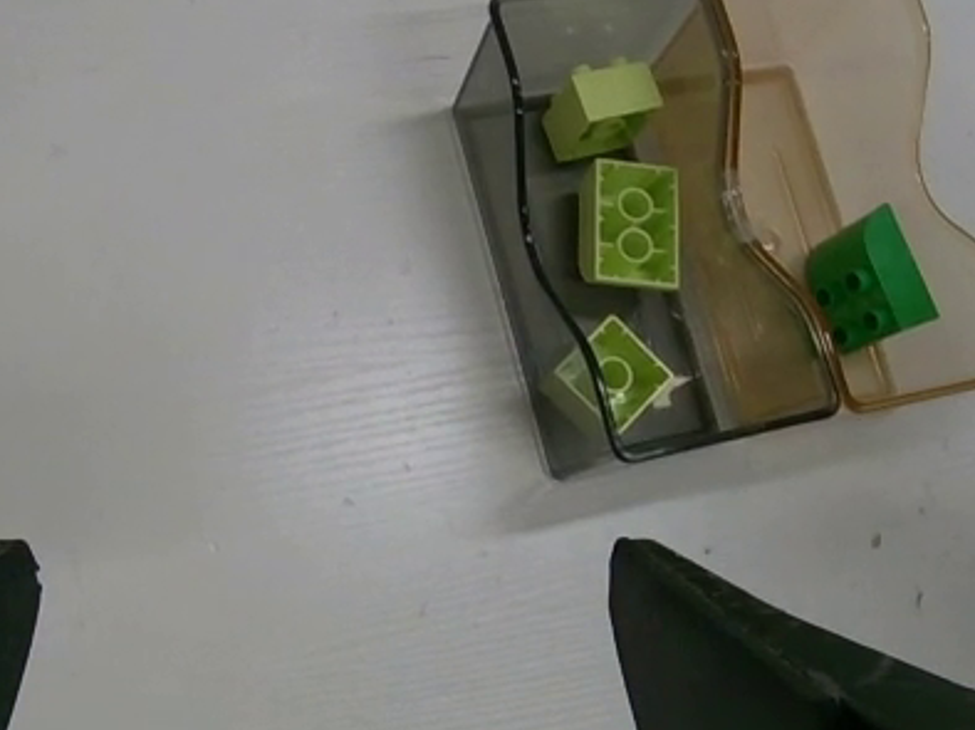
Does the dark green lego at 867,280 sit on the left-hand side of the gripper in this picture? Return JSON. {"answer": false}
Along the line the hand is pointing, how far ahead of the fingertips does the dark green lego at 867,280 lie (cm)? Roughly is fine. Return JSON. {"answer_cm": 19}
